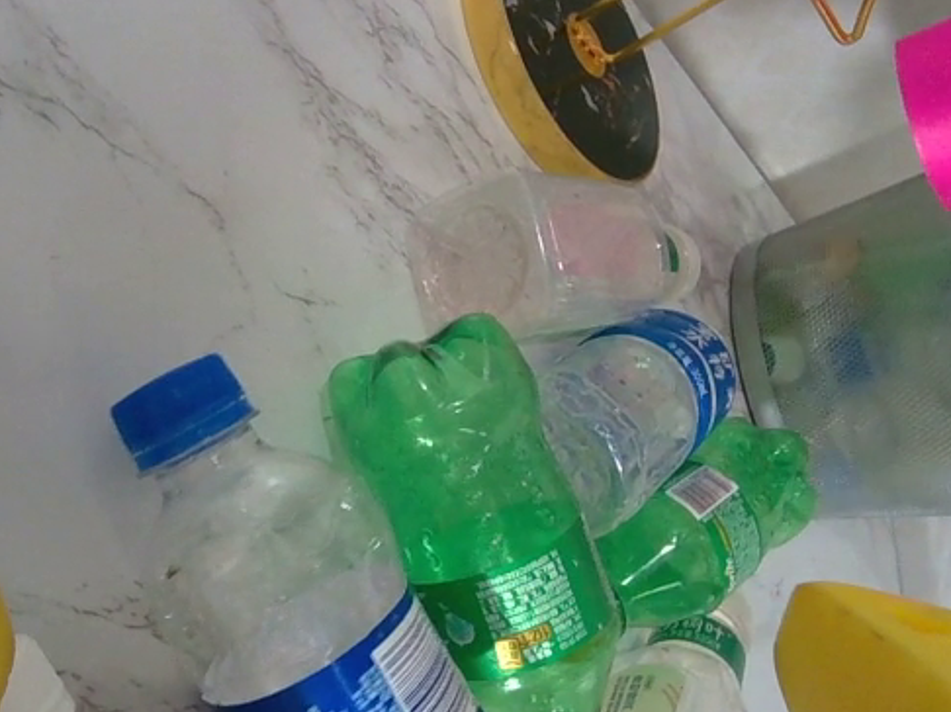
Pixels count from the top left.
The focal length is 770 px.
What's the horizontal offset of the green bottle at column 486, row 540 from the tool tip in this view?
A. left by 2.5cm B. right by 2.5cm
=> B.
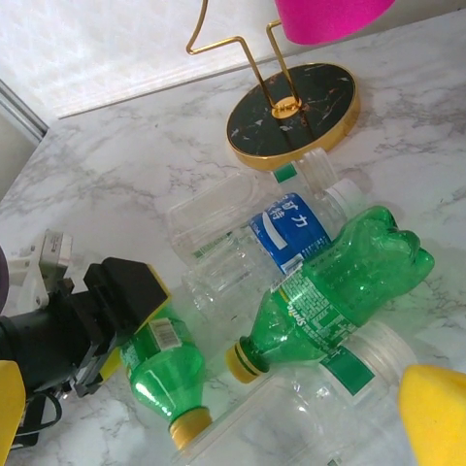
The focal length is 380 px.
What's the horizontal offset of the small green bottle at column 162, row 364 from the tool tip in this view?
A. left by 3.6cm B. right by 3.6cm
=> A.
